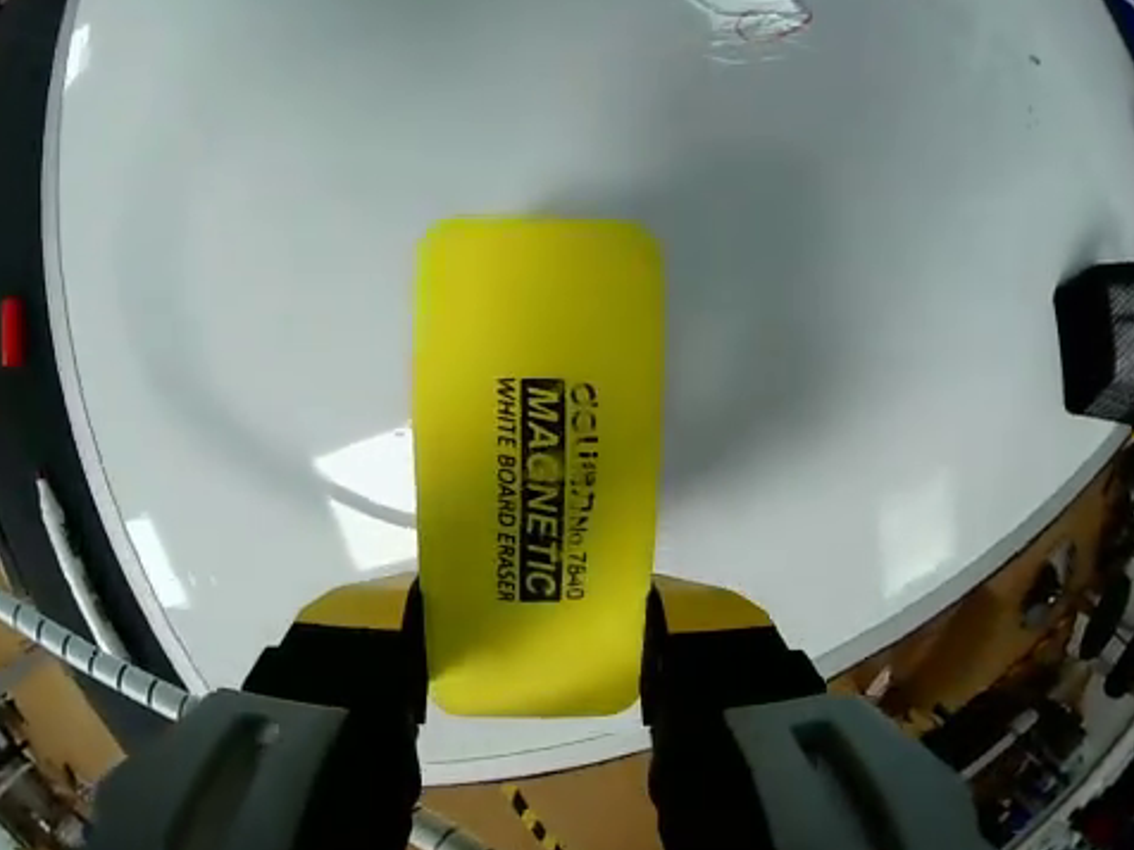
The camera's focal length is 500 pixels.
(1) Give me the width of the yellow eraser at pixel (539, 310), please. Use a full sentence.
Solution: The width of the yellow eraser at pixel (539, 310) is 43 millimeters.
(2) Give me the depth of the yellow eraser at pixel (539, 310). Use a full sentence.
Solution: The scene depth at the yellow eraser at pixel (539, 310) is 88 millimeters.
